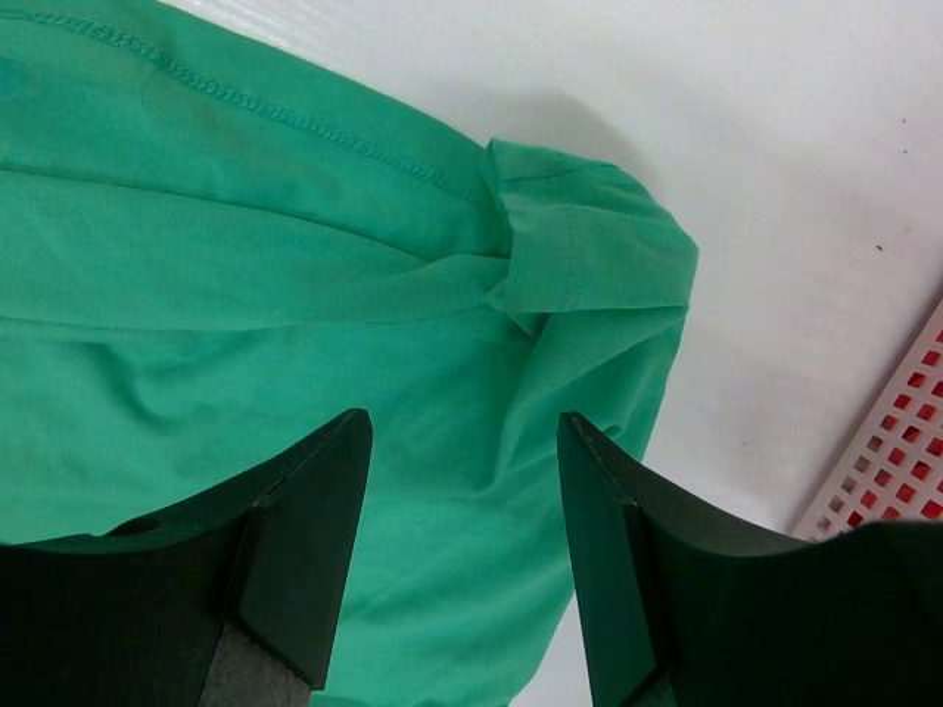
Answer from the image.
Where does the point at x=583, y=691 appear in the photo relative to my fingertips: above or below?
Below.
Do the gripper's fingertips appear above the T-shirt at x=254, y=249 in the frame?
No.
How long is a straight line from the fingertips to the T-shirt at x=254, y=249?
8.8 centimetres.
